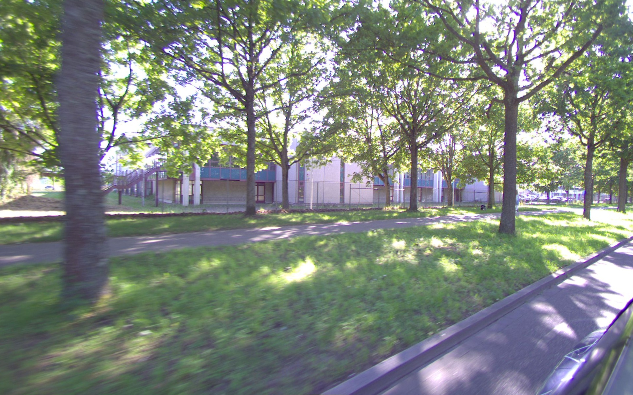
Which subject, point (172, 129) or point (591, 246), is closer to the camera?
point (591, 246)

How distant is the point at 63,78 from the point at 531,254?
354 inches

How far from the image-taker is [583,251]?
26.4 feet

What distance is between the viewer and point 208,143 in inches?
742

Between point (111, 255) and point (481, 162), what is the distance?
3334cm

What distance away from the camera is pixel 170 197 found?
3768 centimetres

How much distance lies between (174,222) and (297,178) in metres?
25.5

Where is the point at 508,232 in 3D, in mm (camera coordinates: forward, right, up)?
(10769, 6464, -1235)

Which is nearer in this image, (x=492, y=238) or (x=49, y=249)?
(x=49, y=249)

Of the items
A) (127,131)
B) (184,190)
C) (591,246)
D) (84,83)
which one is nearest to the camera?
(84,83)

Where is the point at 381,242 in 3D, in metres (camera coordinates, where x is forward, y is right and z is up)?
(8.50, 1.80, -1.23)

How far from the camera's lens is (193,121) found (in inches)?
738

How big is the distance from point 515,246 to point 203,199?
33092 millimetres

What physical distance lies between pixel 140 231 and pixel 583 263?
1063 centimetres

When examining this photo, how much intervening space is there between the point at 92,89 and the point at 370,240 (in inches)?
277

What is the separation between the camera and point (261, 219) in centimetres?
1253

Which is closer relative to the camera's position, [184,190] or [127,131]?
[127,131]

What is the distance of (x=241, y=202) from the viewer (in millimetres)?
38381

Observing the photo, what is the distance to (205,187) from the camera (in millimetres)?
36669

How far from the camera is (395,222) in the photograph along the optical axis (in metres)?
13.6

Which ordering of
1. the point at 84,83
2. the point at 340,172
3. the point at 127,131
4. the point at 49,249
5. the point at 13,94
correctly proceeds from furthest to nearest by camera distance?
the point at 340,172
the point at 127,131
the point at 13,94
the point at 49,249
the point at 84,83

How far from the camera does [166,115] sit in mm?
13447

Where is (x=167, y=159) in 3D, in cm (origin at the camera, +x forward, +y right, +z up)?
(1688, -748, 172)
